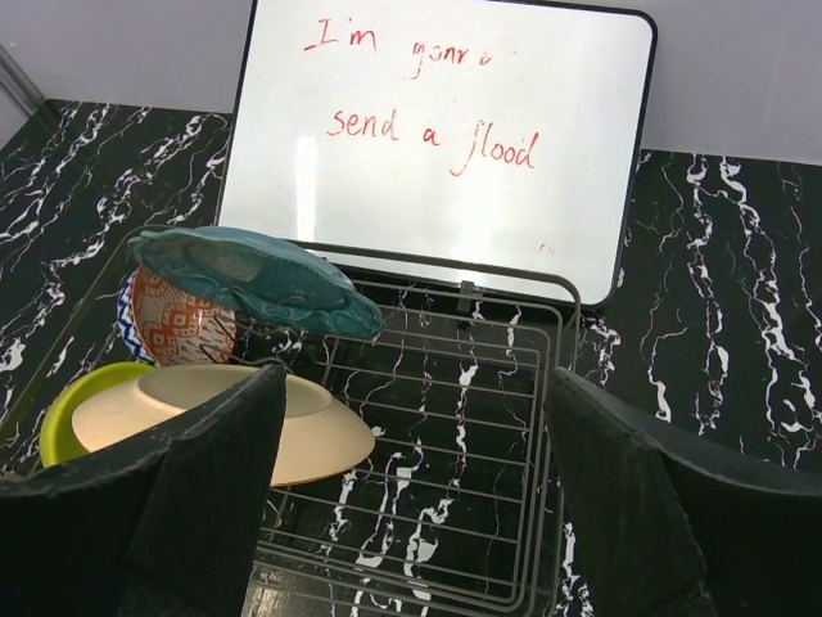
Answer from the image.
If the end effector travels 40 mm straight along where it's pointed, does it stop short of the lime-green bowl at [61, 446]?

yes

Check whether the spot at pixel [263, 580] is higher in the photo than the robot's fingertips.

no

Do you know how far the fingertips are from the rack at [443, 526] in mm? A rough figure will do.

approx. 305 mm

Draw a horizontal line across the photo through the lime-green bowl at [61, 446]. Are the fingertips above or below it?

above

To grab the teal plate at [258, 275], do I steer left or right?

left

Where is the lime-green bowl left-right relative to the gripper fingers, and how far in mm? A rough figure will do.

left: 245 mm

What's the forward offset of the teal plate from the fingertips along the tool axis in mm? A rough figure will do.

approx. 225 mm

